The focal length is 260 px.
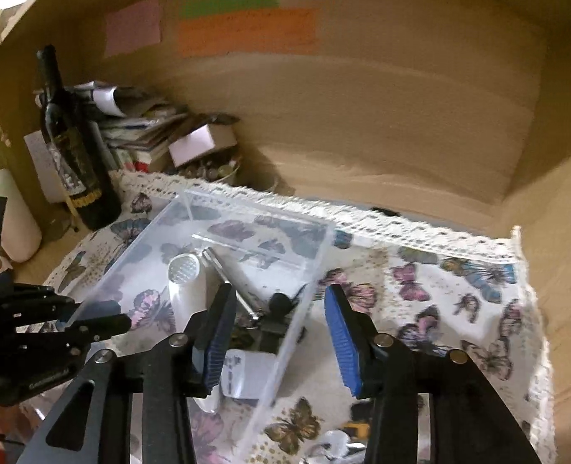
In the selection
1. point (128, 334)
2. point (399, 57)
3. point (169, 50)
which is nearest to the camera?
point (128, 334)

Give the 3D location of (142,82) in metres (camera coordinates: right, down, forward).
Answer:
(-0.242, -0.255, 0.337)

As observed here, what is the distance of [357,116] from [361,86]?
0.041 meters

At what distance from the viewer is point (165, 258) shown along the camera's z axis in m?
0.276

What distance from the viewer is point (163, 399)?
0.051 metres

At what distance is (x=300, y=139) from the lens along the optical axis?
0.349m

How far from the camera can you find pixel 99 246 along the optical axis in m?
0.285

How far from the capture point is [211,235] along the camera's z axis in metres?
0.303

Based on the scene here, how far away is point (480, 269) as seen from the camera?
9.94 inches

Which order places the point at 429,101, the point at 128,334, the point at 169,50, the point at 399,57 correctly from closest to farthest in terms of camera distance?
the point at 128,334, the point at 399,57, the point at 429,101, the point at 169,50

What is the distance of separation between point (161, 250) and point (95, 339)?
0.155 meters

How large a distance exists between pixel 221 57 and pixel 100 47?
27.5cm

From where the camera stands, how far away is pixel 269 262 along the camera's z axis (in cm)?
27.9

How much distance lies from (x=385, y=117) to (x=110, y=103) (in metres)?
0.357

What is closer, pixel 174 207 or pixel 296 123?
pixel 174 207

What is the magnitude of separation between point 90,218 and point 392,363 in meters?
0.408

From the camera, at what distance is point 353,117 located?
0.305 metres

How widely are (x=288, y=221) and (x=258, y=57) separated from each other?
0.727ft

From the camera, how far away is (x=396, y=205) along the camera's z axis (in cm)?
36.8

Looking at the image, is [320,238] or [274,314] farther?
[320,238]

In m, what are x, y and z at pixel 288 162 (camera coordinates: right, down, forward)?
(0.004, -0.103, 0.377)

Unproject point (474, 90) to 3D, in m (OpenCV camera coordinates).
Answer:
(0.237, -0.174, 0.221)

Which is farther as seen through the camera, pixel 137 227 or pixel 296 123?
pixel 296 123
